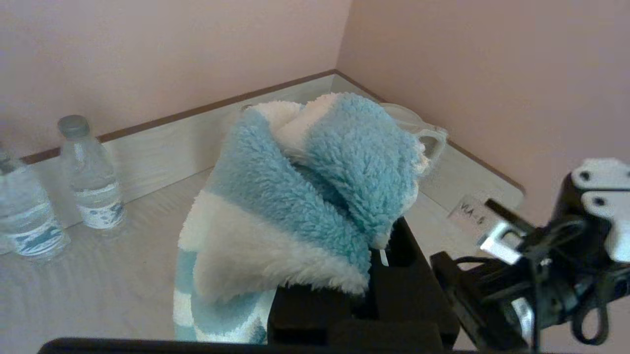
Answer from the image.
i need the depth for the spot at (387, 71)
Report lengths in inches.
30.3

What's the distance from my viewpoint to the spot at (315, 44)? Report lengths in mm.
773

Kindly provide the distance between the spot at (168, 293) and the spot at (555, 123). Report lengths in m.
0.734

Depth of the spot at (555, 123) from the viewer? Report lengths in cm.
57.5

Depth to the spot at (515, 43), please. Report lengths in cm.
57.1

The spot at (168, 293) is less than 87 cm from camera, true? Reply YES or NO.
YES

